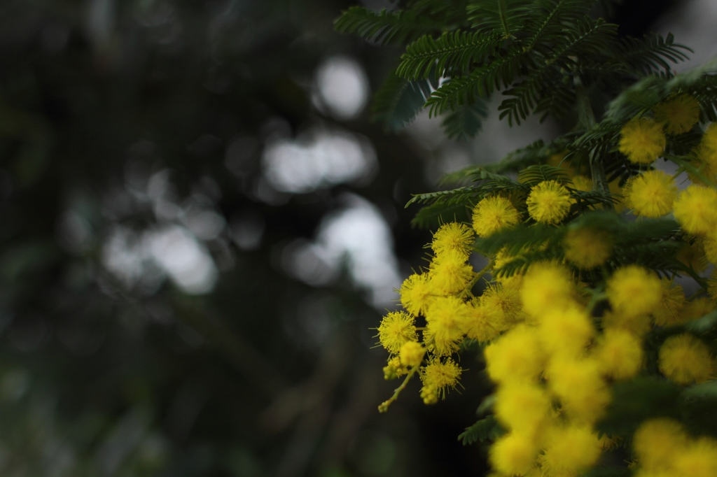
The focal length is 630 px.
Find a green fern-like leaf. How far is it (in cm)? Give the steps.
Pixel: (476, 83)
Edges: (426, 106), (526, 57)
Size in the image = sqrt((526 - 426)**2 + (106 - 57)**2) = 111 px
True size ~ 2.2 cm
Depth = focal length * true size / size in the image = 630 * 2.2 / 111 = 12.5 cm
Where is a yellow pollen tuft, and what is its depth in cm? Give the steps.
Pixel: (445, 324)
Edges: (437, 354), (454, 296)
Size in the image = sqrt((454 - 437)**2 + (354 - 296)**2) = 60 px
True size ~ 1.1 cm
Depth = focal length * true size / size in the image = 630 * 1.1 / 60 = 11.6 cm
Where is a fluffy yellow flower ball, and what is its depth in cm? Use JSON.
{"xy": [570, 451], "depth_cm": 9.8}
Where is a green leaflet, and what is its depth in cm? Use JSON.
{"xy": [482, 431], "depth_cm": 12.1}
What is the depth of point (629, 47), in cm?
13.4
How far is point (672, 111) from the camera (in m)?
0.11
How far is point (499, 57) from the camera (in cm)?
12.3
